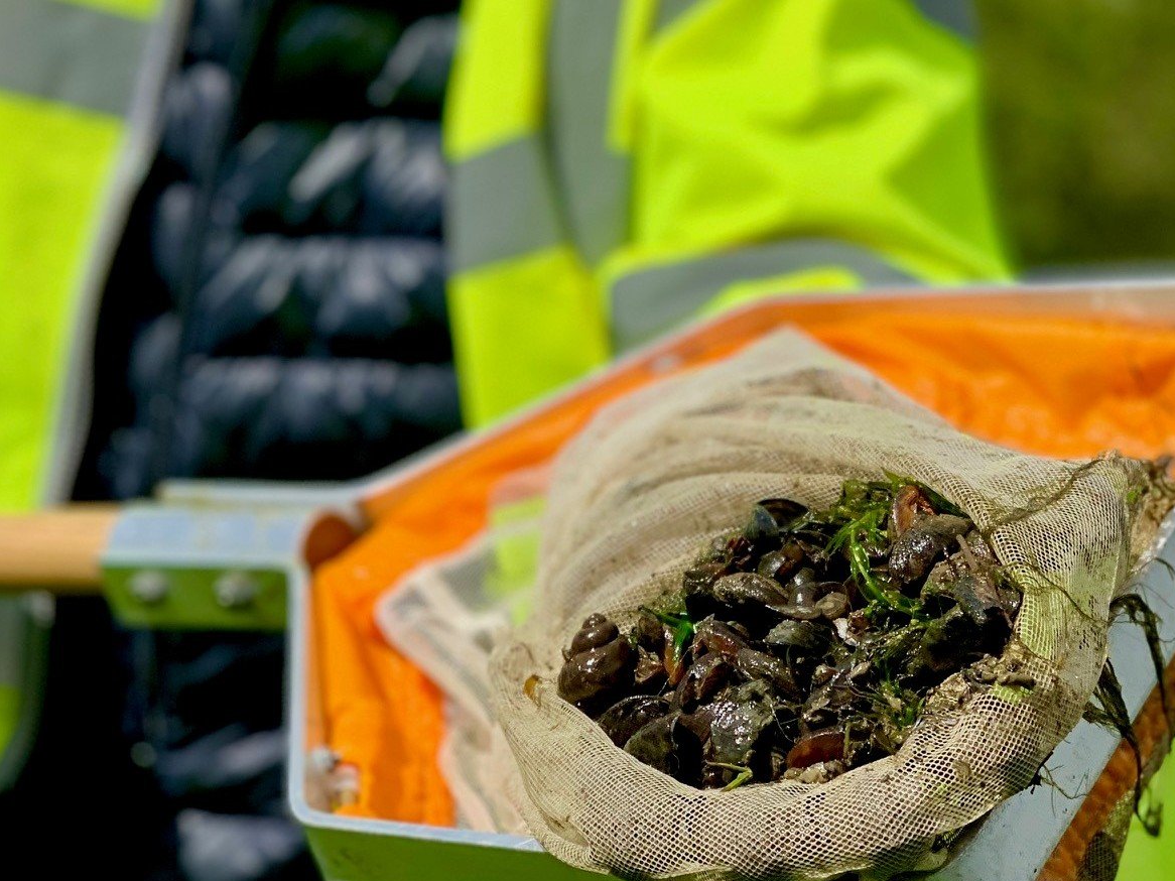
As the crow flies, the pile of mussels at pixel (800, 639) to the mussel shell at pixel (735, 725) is 1.3 inches.
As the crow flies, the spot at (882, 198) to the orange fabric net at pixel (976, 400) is 5.7 inches.
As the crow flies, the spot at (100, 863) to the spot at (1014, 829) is 24.3 inches.
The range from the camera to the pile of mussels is 23.9 inches.
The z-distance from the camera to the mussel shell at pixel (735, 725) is 23.1 inches.
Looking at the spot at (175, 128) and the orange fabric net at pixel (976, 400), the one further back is the spot at (175, 128).
